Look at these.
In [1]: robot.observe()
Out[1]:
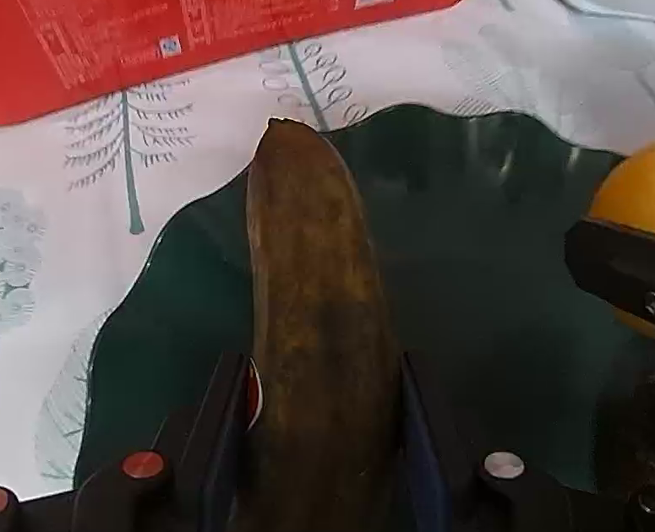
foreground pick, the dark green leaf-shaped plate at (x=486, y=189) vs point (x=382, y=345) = point (x=382, y=345)
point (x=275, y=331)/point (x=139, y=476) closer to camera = point (x=139, y=476)
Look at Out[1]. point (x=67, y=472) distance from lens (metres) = 0.151
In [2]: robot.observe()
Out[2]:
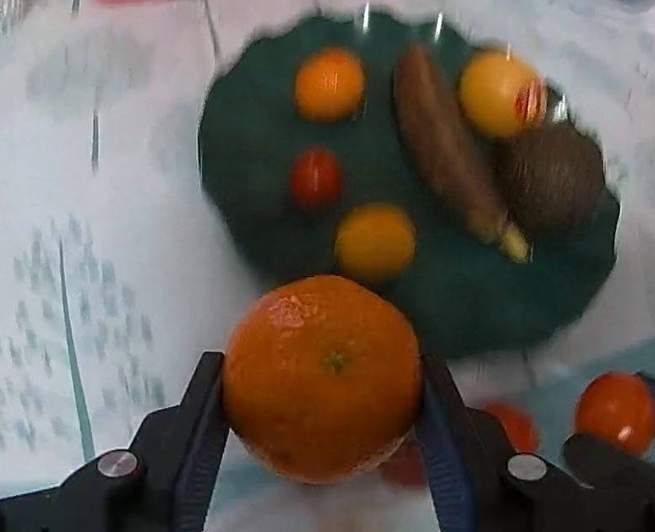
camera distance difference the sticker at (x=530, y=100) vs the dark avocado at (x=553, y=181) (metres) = 0.040
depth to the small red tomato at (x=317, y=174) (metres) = 0.245
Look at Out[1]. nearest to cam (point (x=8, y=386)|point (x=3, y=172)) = point (x=8, y=386)
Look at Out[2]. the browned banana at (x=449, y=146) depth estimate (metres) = 0.248
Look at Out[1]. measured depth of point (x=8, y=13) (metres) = 0.151
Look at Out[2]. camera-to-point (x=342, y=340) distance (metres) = 0.101
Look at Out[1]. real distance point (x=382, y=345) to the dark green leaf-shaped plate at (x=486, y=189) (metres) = 0.104
